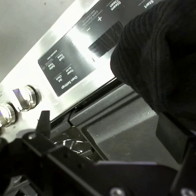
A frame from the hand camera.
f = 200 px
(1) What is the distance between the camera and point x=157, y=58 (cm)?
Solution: Approximately 18 cm.
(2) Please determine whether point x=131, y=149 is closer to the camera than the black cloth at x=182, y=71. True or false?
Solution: False.
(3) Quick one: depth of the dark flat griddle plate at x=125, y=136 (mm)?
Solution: Approximately 318 mm.
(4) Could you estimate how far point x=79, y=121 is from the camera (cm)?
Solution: The depth is 32 cm.
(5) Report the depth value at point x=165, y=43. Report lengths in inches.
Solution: About 7 in.
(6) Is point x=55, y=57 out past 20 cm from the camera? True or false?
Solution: True.
